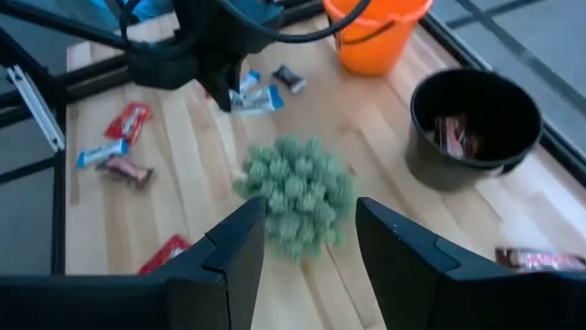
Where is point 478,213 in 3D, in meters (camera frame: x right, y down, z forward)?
(0.255, 0.066, 0.414)

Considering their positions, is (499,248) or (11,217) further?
(11,217)

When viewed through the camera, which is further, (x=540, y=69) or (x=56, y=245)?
(x=540, y=69)

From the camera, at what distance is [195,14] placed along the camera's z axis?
0.939 ft

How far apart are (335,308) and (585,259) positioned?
0.305m

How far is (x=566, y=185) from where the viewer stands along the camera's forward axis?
420mm

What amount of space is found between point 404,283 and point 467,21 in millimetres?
2176

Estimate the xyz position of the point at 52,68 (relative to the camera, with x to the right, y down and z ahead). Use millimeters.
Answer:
(-501, -201, 616)

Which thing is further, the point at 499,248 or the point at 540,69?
the point at 540,69

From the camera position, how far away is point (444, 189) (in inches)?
16.61

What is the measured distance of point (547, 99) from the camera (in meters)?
1.463

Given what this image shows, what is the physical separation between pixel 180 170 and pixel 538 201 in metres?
0.530

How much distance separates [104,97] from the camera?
0.598 metres

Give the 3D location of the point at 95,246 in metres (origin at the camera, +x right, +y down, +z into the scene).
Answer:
(-0.295, 0.122, 0.445)

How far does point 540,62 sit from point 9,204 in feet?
7.093

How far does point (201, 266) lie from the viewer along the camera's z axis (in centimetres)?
6.1

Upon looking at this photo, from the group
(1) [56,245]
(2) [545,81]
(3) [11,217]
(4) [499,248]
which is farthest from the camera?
(2) [545,81]

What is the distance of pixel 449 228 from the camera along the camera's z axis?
0.409 metres

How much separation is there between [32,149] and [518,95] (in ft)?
2.577

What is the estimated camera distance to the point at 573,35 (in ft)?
5.390

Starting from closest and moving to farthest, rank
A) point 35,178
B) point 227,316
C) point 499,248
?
point 227,316 < point 499,248 < point 35,178

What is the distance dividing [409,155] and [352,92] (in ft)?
0.547

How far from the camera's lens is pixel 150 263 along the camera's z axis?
420 millimetres
